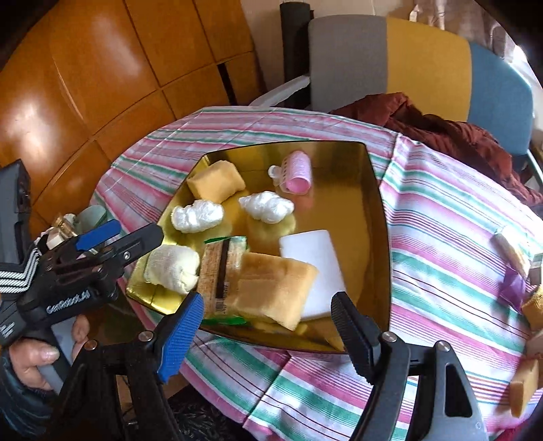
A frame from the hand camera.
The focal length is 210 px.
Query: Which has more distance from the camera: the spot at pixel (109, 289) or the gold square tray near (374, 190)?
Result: Of the gold square tray near (374, 190) and the spot at pixel (109, 289), the more remote from the camera is the gold square tray near (374, 190).
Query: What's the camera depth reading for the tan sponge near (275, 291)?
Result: Judging by eye, the tan sponge near (275, 291) is 6.4 inches from the camera.
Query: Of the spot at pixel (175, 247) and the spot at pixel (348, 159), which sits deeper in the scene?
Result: Of the spot at pixel (175, 247) and the spot at pixel (348, 159), the one with the larger depth is the spot at pixel (348, 159).
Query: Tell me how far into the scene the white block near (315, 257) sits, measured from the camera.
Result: The distance between the lens and the white block near (315, 257) is 8.2 inches.
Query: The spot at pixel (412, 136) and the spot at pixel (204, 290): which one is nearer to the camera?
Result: Of the spot at pixel (204, 290) and the spot at pixel (412, 136), the one nearer the lens is the spot at pixel (204, 290).
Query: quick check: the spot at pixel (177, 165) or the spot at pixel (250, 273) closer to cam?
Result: Measured from the camera, the closer of the spot at pixel (177, 165) and the spot at pixel (250, 273) is the spot at pixel (250, 273).
